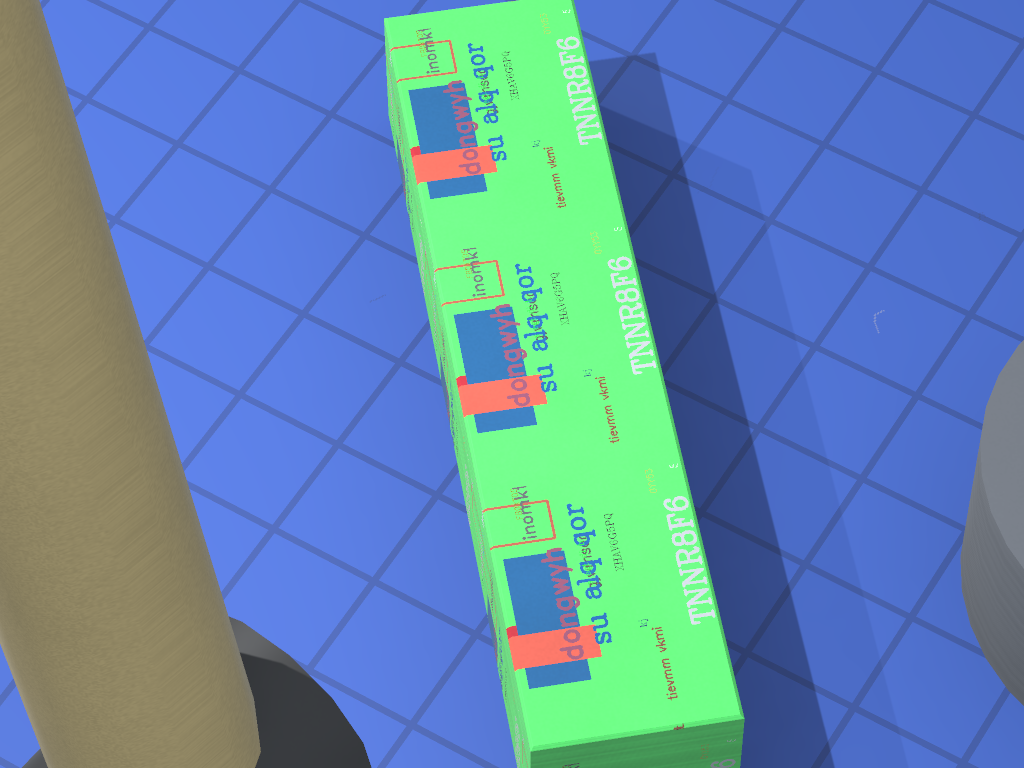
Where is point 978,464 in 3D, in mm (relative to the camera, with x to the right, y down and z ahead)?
(104, 18, 852)

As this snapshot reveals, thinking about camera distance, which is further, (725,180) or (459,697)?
(725,180)

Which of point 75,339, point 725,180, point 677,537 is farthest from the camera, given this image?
point 725,180

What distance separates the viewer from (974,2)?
3.229 feet

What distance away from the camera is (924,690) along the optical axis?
868 millimetres

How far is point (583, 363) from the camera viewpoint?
872 millimetres

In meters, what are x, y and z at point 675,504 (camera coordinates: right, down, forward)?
(0.036, 0.027, 0.851)

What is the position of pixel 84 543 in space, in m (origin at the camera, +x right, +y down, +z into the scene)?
(-0.071, 0.027, 0.641)

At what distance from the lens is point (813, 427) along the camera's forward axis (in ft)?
2.984

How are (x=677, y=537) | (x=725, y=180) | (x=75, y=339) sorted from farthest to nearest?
(x=725, y=180) > (x=677, y=537) > (x=75, y=339)

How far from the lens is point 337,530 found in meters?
0.894

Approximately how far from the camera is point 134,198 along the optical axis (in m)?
0.949

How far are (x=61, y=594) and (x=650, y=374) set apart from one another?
24.9cm

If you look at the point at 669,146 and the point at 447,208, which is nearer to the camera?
the point at 447,208

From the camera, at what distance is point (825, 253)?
3.080ft

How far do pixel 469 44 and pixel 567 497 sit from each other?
0.132m

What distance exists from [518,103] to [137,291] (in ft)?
0.342

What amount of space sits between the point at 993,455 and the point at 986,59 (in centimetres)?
16.1

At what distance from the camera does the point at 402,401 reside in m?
0.914

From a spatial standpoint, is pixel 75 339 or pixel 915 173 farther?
pixel 915 173

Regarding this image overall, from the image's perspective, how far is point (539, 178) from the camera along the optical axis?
903 millimetres

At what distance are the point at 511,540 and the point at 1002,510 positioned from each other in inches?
4.25

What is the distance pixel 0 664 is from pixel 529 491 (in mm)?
129
